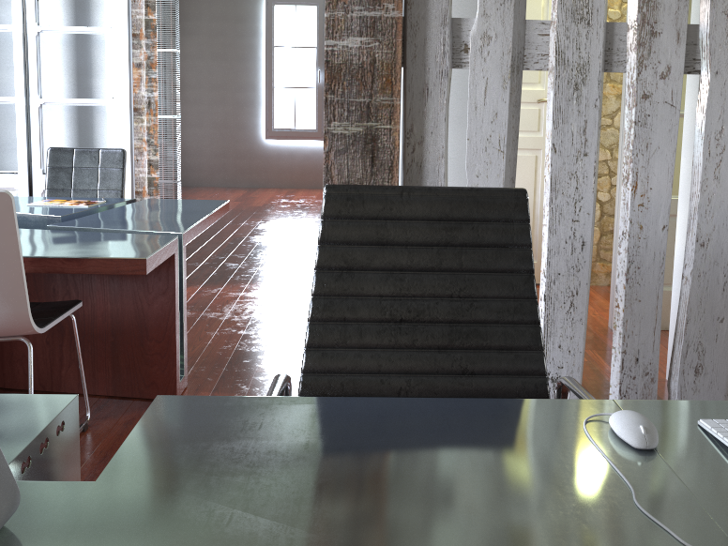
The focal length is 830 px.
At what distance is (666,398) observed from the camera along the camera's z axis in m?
3.47

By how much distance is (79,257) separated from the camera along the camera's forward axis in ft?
9.26

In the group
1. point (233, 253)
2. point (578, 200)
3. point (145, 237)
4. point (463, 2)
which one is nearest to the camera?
point (578, 200)

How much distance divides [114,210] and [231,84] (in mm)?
7830

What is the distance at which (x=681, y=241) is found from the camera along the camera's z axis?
139 inches

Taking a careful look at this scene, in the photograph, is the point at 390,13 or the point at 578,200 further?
the point at 578,200

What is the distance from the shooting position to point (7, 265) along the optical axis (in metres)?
2.50

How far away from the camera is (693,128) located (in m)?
3.38

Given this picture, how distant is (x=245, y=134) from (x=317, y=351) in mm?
10272

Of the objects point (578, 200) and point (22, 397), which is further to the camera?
point (578, 200)

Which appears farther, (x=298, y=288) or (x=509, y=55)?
(x=298, y=288)

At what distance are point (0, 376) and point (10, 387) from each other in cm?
6

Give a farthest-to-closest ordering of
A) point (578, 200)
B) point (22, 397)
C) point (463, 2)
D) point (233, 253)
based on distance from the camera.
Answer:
point (233, 253) > point (463, 2) > point (578, 200) > point (22, 397)

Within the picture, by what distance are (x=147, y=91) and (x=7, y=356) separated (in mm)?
2156

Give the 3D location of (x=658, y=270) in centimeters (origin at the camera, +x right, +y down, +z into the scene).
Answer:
(73, -1, 204)

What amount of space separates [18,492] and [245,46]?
36.2ft

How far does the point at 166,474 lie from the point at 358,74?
1135 mm

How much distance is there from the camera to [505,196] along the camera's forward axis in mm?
1669

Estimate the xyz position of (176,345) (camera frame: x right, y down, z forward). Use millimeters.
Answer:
(-736, 284, 3330)

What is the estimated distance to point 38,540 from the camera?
34.9 inches

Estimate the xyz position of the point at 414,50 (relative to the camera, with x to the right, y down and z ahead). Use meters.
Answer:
(0.12, -0.53, 1.93)

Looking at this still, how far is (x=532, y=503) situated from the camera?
97cm

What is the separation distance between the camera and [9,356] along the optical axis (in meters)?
3.46
